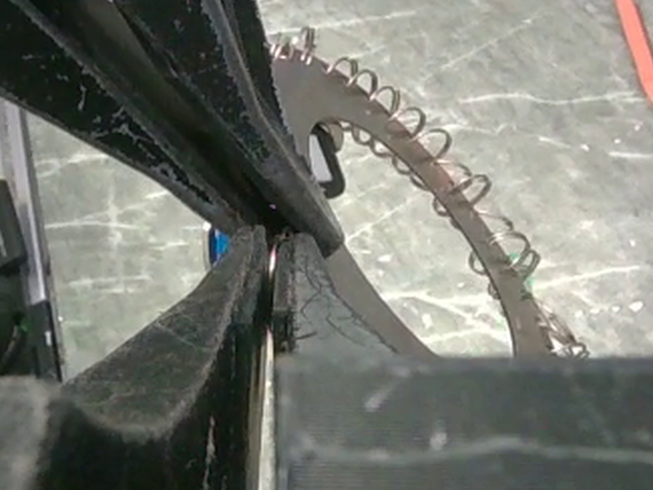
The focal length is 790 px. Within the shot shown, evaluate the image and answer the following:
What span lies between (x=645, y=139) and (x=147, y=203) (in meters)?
0.33

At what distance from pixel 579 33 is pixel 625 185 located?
0.13 metres

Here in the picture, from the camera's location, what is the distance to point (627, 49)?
52.4 centimetres

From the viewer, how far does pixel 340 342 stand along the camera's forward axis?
92mm

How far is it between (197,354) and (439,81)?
485 millimetres

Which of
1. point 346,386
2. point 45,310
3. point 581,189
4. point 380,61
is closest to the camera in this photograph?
point 346,386

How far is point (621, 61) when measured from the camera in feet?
1.71

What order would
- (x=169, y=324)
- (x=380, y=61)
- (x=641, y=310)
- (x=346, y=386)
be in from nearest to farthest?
1. (x=346, y=386)
2. (x=169, y=324)
3. (x=641, y=310)
4. (x=380, y=61)

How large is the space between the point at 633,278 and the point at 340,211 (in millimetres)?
180

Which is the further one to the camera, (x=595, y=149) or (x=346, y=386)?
(x=595, y=149)

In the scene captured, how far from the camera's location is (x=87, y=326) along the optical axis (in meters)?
0.52

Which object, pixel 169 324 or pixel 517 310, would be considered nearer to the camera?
pixel 169 324

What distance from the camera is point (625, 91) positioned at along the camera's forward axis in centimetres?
50.9

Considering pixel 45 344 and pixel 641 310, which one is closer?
pixel 641 310

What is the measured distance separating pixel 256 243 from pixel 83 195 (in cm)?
47.0

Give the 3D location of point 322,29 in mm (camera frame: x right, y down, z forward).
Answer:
(-3, -167, 598)

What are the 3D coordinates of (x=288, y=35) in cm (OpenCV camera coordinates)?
(-3.0, -16.3, 59.9)

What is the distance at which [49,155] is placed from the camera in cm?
60.1

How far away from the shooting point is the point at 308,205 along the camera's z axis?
0.16 metres

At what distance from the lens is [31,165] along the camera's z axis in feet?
1.96

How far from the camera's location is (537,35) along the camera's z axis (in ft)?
1.79

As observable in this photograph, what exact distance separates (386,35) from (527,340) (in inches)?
15.06

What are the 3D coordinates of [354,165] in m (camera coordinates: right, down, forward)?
(0.019, -0.054, 0.529)
